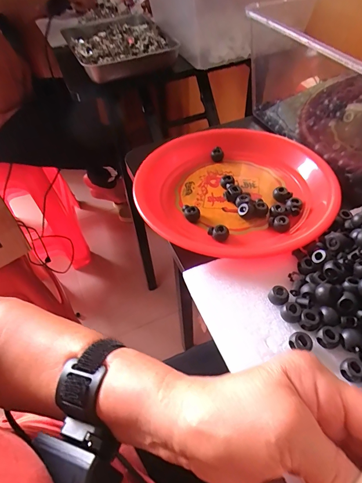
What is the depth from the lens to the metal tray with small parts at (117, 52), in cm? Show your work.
Opposite edges: (79, 64), (177, 42)
True size parallel to the image plane ≈ 21.3 cm
Apparent size = √((177 - 79)² + (64 - 42)²) = 100 px
Focal length ≈ 320 px
Depth = focal length · true size / apparent size = 320 · 21.3 / 100 = 68.2 cm
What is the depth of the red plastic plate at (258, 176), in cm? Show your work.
Opposite edges: (132, 192), (341, 194)
True size parallel to the image plane ≈ 24.9 cm
Apparent size = √((341 - 132)² + (194 - 192)²) = 209 px
Depth = focal length · true size / apparent size = 320 · 24.9 / 209 = 38.1 cm
